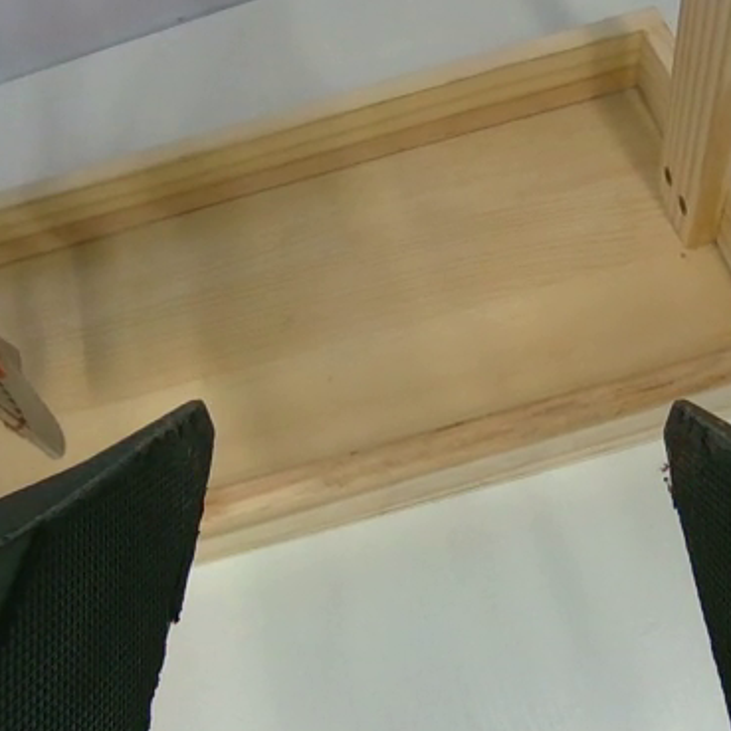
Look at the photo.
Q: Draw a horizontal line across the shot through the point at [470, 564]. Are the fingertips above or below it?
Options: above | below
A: above
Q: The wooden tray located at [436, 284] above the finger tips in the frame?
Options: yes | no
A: yes
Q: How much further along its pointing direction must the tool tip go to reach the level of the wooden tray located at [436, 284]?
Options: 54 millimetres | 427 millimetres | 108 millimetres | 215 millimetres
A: 215 millimetres
